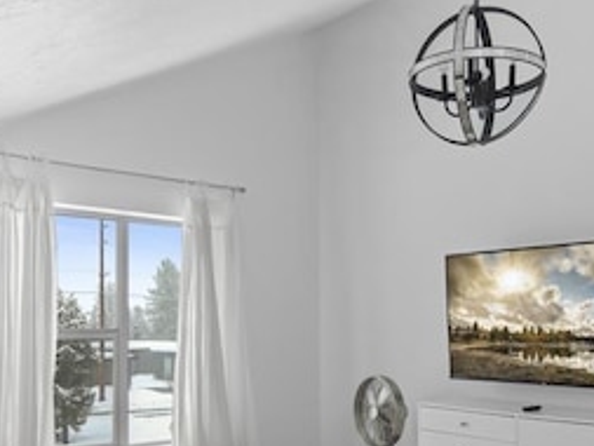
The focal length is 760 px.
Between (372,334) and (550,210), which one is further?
(372,334)

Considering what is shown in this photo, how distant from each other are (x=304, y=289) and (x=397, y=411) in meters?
1.27

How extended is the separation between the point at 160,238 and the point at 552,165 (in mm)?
2426

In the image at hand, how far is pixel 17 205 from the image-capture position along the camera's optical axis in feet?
13.7

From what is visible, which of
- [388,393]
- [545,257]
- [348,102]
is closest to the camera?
[545,257]

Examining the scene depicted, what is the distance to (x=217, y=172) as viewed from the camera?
506cm

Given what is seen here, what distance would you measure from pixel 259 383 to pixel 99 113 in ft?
6.54

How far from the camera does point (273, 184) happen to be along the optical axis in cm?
530

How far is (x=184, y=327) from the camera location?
4.69 meters

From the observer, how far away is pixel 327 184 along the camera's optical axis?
547 cm

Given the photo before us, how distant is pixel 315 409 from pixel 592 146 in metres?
2.62

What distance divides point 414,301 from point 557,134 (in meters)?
1.34

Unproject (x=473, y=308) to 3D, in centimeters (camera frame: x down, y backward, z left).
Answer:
(48, -415, -98)

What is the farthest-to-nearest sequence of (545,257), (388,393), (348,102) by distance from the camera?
(348,102) > (388,393) > (545,257)

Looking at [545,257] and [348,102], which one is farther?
[348,102]

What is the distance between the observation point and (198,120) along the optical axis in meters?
5.02

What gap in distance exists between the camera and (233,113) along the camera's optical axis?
5183mm

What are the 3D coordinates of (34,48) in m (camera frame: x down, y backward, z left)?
(-0.56, -2.63, 0.86)

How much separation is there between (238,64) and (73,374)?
229cm

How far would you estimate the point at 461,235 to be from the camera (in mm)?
4479

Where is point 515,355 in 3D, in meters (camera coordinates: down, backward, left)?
(0.70, -3.92, -1.16)

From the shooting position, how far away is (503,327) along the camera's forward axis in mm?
3981
